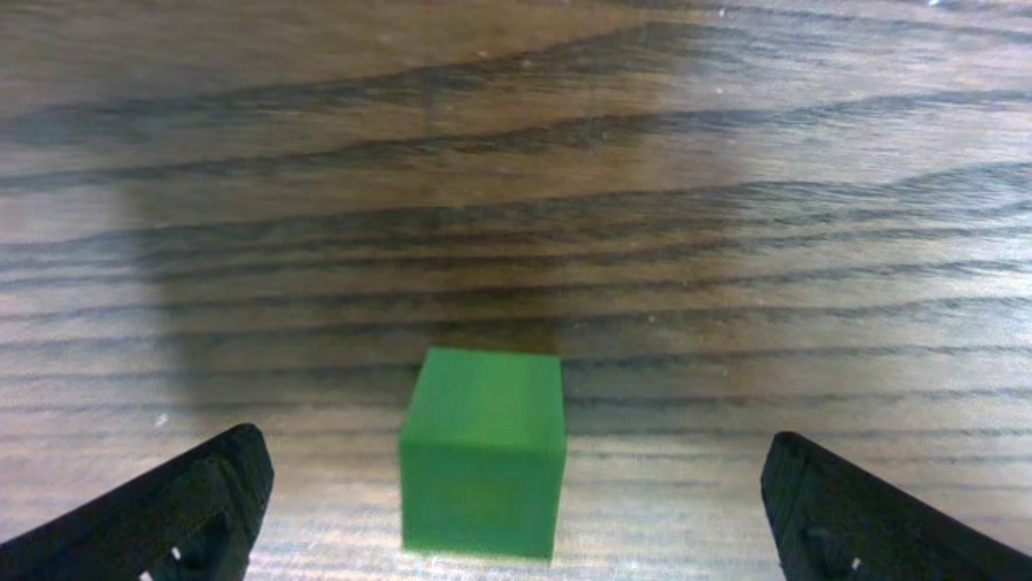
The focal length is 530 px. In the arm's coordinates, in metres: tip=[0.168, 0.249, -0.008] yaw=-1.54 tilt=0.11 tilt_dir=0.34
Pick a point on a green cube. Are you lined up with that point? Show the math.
Green cube: at (481, 452)
Spot straight below the gripper: (515, 458)
Error right in the image ~ -0.005 m
Error up in the image ~ 0.015 m
Image right, in the arm's axes = (cos(yaw), sin(yaw)) = (cos(-1.54), sin(-1.54)) = (0.031, -1.000)
Image up, in the arm's axes = (-sin(yaw), cos(yaw)) = (1.000, 0.031)
Move = error right * image right + error up * image up = -0.005 * (0.031, -1.000) + 0.015 * (1.000, 0.031) = (0.015, 0.005) m
New position = tip + move = (0.168, 0.249) + (0.015, 0.005) = (0.183, 0.254) m
Length of the move = sqrt(0.015**2 + 0.005**2) = 0.016 m
Lined up (within 0.02 m)? 0.016 < 0.02, so yes
